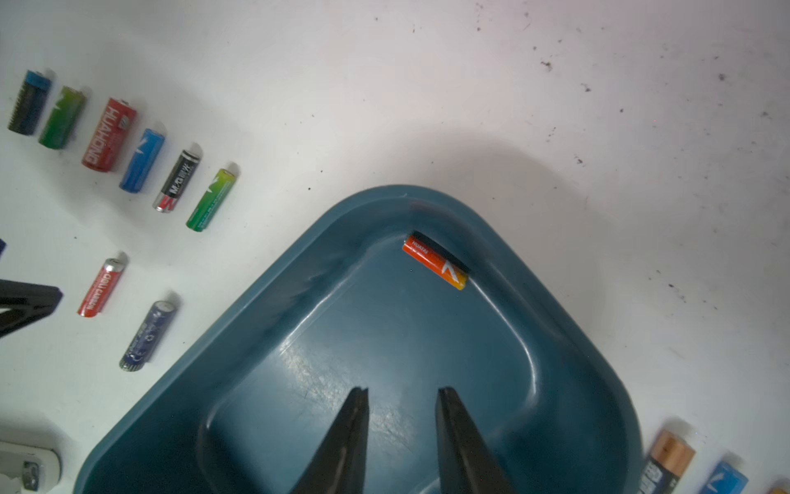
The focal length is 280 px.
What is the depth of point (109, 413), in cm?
20.1
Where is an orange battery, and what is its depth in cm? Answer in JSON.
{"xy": [432, 259], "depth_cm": 16.3}
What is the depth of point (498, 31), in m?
0.17
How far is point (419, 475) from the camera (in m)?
0.18
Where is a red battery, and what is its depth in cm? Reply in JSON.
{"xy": [119, 114], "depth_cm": 19.0}
